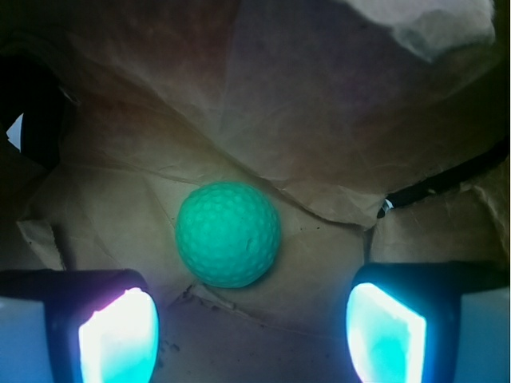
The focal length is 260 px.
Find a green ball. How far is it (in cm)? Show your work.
Position in the image: (227, 227)
Edge pixels: (228, 182), (228, 287)
Span in the image = 287 - 182 = 105 px
Real span: about 3.6 cm
Distance from the camera = focal length * real span / span in the image = 260 * 3.6 / 105 = 8.9 cm
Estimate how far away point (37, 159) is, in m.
0.109
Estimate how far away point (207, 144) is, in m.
0.116
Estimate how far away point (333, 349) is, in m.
0.102
